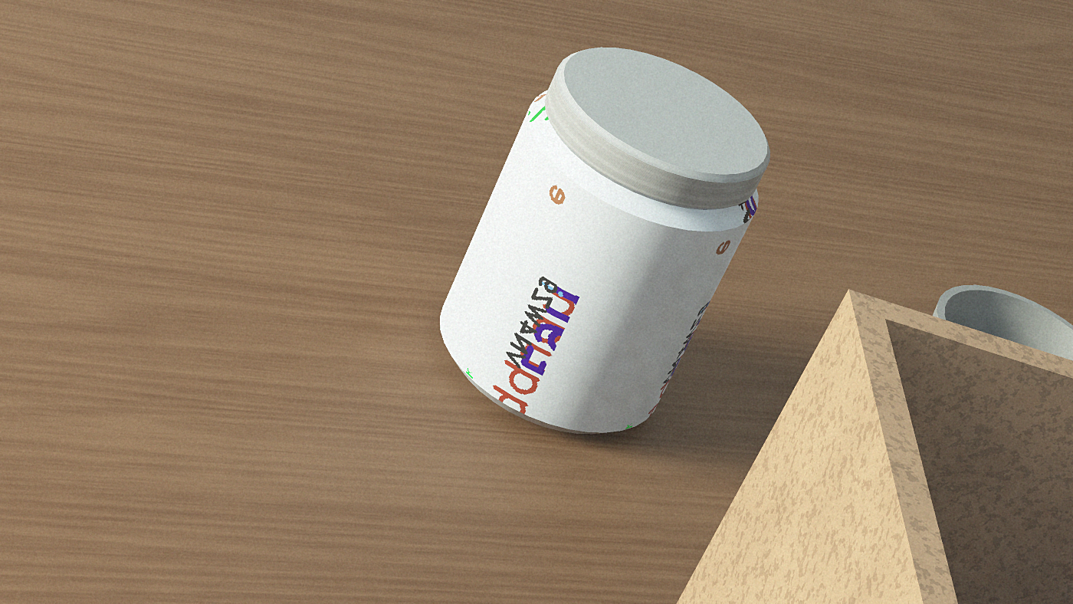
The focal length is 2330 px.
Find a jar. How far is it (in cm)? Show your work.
Position in the image: (604, 241)
Opposite edges: (515, 414), (687, 68)
Apparent span = sqrt((687 - 515)^2 + (414 - 68)^2) = 386 px
Actual span: about 13.8 cm
Distance = focal length * actual span / apparent span = 2330 * 13.8 / 386 = 83.3 cm
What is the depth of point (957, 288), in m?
0.84
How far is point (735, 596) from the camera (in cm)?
53.8
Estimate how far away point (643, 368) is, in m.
0.82
